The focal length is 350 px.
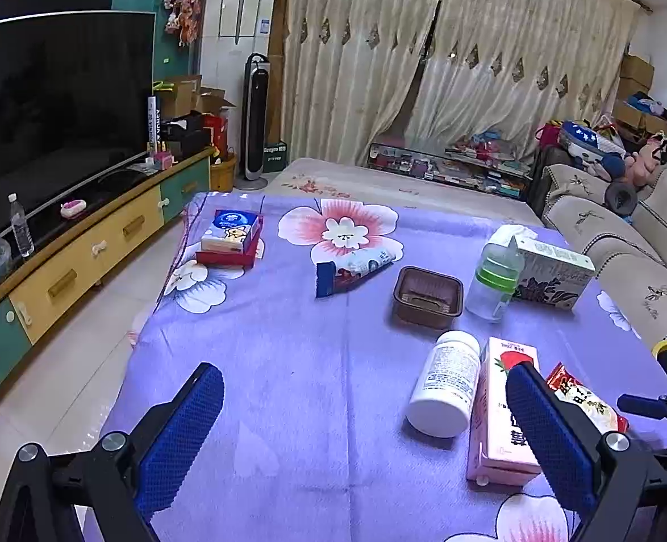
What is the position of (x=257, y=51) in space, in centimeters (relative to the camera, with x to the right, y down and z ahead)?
(-57.9, -158.0, 213.8)

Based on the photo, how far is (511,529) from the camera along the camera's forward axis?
0.168 metres

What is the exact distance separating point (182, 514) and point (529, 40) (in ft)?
10.275

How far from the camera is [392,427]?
24.4 centimetres

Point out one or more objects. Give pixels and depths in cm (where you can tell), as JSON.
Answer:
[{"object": "tissue box", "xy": [551, 272], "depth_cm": 36.1}, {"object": "brown tray", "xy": [428, 296]}, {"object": "carton", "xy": [503, 409]}, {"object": "green-lidded jar", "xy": [494, 278], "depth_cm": 33.3}, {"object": "TV cabinet", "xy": [51, 272]}]

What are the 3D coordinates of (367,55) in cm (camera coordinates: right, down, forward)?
(24.1, -169.7, 237.8)

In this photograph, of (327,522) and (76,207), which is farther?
(76,207)

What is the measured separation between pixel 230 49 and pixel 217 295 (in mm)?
2409

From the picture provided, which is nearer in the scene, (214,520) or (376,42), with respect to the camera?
(214,520)

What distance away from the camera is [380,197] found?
202.4 cm

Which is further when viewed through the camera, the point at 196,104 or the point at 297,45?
the point at 297,45

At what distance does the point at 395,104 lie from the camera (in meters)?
2.560

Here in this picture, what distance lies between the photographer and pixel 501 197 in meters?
2.321

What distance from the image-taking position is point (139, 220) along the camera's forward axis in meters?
1.507

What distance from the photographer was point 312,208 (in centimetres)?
49.2

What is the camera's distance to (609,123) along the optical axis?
76.61 inches

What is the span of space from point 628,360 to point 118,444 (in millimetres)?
486

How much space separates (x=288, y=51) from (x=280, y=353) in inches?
113.27
